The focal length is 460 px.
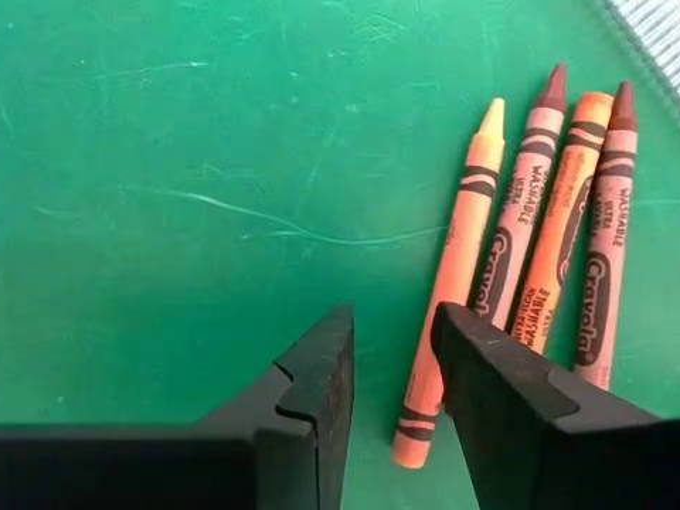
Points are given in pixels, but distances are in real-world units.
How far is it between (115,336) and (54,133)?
0.167ft

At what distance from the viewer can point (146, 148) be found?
11.4 cm

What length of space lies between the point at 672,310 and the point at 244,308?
0.371ft

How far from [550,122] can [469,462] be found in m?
0.081

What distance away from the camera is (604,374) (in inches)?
4.41

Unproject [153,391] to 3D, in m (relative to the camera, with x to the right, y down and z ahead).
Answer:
(-0.045, 0.033, 0.115)

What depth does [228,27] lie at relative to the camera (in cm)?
11.4

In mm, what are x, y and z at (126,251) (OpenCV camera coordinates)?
(-51, -1, 114)

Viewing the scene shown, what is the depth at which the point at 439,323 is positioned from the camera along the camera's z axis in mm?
104

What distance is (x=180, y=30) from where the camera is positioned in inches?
4.47

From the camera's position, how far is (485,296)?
4.44 inches

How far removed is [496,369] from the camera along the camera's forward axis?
0.074 m

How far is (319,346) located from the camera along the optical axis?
8.1 centimetres

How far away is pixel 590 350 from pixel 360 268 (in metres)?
0.062
